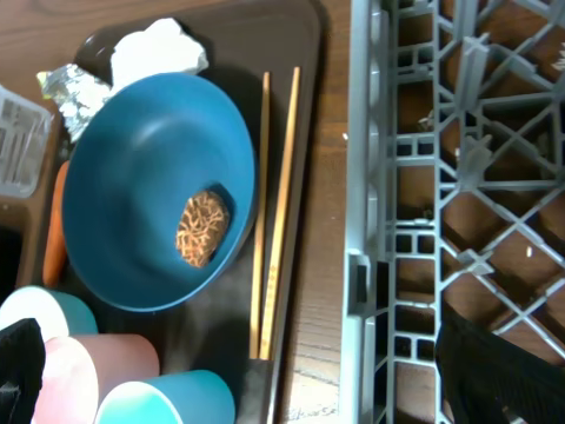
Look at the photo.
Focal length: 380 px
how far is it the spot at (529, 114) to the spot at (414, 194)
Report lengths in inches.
3.3 in

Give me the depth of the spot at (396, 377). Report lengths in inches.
10.4 in

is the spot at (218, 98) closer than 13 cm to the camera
no

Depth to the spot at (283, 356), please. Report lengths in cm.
29.8 cm

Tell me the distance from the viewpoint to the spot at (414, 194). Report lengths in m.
0.279 m

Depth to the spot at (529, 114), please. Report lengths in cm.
26.0 cm

